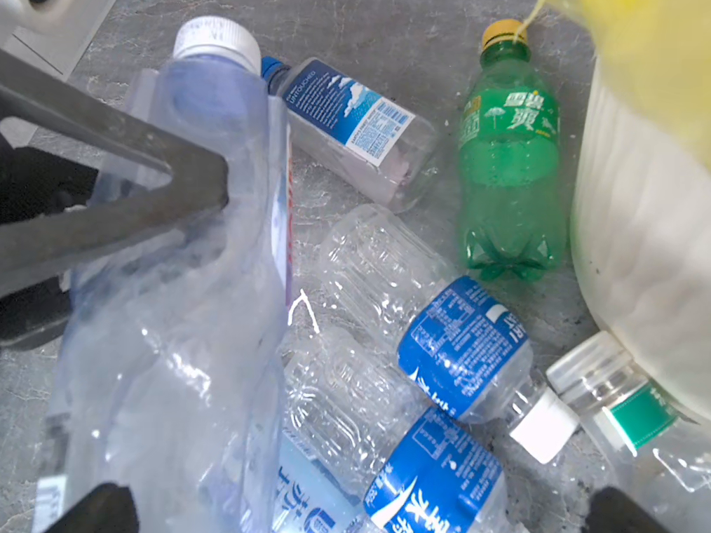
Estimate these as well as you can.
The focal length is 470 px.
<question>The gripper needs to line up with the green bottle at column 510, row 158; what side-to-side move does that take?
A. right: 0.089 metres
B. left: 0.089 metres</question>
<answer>A</answer>
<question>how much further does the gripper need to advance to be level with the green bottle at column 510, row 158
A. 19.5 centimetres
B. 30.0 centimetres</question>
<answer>A</answer>
